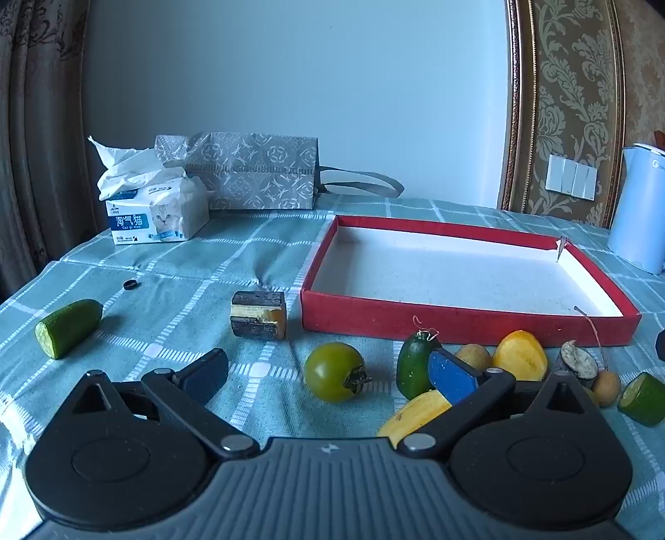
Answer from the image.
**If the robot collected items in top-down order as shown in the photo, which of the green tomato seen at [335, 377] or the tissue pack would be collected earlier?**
the tissue pack

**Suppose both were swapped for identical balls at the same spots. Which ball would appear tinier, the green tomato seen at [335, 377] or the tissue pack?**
the tissue pack

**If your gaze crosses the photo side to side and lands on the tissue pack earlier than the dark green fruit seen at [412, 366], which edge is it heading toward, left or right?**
right

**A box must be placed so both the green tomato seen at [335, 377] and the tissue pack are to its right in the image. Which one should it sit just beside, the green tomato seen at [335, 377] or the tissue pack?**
the tissue pack

